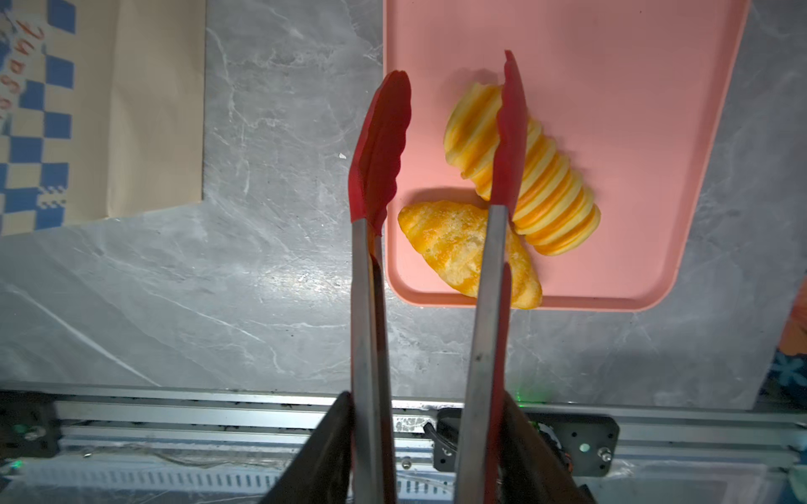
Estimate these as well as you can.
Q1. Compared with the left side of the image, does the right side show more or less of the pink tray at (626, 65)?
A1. more

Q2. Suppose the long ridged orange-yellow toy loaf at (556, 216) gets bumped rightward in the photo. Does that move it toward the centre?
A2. no

